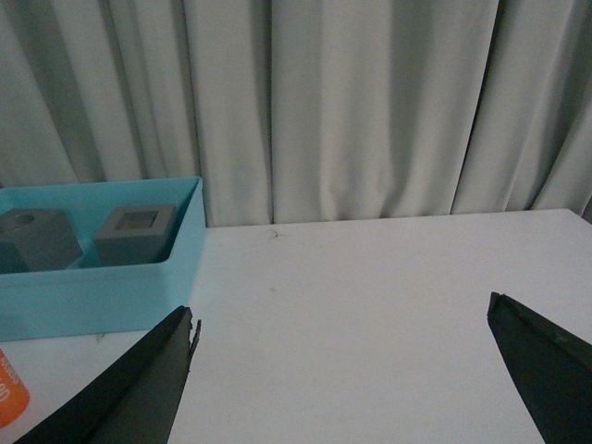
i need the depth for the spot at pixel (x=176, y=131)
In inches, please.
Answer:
The distance from the camera to the spot at pixel (x=176, y=131) is 21.6 inches.
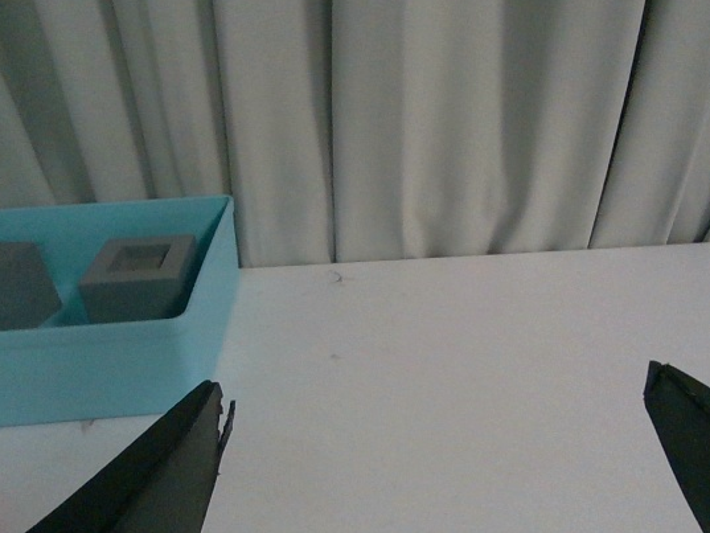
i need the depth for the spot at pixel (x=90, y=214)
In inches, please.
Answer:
The distance from the camera to the spot at pixel (x=90, y=214) is 23.2 inches.
